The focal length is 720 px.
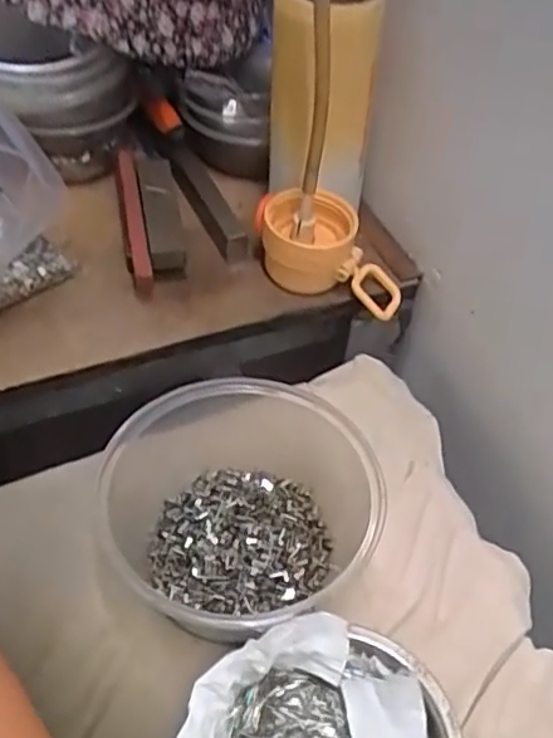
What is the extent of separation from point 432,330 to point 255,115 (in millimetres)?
215

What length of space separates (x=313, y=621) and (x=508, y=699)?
11.3cm

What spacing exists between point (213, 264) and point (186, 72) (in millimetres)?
154

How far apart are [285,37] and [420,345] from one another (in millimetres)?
265

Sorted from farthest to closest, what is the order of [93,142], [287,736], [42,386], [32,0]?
[93,142], [32,0], [42,386], [287,736]

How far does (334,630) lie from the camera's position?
0.358 m

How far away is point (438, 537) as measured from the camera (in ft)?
1.447

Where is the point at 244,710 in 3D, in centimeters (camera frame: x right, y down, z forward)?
(-1.6, 17.3, 35.6)

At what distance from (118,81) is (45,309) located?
0.180 m

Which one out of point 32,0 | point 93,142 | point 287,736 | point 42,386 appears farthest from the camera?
point 93,142

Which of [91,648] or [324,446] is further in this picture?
[324,446]

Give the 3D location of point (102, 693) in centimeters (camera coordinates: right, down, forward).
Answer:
(-8.8, 16.3, 35.8)

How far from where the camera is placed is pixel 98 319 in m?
0.493

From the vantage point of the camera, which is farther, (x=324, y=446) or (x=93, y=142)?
(x=93, y=142)

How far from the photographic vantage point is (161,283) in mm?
517

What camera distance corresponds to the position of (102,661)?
368 mm

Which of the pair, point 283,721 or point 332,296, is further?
point 332,296

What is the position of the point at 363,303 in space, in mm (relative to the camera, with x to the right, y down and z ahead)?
(63, -47, 515)

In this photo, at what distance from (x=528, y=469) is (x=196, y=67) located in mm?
389

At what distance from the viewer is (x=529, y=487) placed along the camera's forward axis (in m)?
0.503

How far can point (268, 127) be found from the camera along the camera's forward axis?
1.763 feet

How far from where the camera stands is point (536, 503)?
50.3cm

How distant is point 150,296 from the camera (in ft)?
1.647
